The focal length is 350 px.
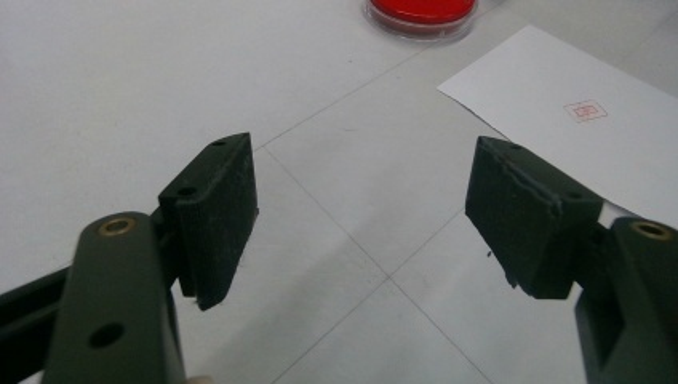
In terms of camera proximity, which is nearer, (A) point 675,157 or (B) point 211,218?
(B) point 211,218

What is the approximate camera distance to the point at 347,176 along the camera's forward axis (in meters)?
0.17

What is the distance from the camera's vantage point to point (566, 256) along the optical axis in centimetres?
7.5

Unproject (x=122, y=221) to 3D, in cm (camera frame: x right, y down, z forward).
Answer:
(-4.9, 0.7, 7.9)

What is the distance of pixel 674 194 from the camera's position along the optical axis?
0.17 metres

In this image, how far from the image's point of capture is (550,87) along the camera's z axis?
214mm

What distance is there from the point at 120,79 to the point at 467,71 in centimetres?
21.2

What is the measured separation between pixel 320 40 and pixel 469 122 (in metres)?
0.11

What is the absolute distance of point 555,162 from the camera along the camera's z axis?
7.14 inches

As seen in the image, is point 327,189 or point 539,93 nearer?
point 327,189

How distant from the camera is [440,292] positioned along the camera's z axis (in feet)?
0.47

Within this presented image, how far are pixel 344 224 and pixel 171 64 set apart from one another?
0.496ft

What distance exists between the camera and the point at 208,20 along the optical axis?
239mm

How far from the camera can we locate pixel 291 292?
0.465 feet

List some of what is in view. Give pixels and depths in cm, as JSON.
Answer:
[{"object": "paper", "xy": [574, 120], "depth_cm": 19.9}]

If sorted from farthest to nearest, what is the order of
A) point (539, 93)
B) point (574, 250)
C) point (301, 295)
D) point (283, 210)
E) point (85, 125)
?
1. point (539, 93)
2. point (85, 125)
3. point (283, 210)
4. point (301, 295)
5. point (574, 250)

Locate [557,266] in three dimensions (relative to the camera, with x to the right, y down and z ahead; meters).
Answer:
(0.049, 0.016, 0.077)

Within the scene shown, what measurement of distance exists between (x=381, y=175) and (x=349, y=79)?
0.07m
